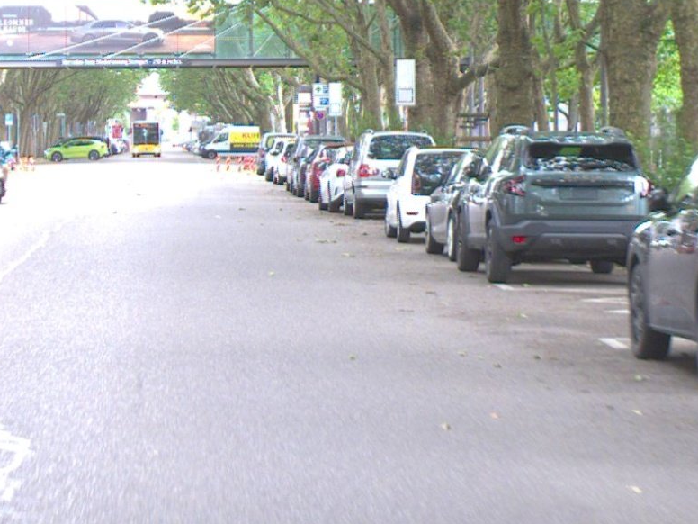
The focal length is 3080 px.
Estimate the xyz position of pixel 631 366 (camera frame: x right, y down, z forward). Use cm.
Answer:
(203, 75, 2226)

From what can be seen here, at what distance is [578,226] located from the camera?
1290 inches

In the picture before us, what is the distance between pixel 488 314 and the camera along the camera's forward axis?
2835 centimetres

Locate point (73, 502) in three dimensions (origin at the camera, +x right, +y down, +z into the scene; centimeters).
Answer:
(-120, 104, 1335)

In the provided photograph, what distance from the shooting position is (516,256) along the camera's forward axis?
33397 mm

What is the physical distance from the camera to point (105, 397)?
18932mm

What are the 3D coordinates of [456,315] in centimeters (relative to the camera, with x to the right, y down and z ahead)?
(97, 48, 2790)

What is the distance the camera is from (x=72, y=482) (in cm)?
1418

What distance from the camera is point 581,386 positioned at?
20.7m

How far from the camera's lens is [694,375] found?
70.2 ft

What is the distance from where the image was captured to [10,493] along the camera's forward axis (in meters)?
13.7

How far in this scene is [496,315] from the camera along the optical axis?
27972 mm
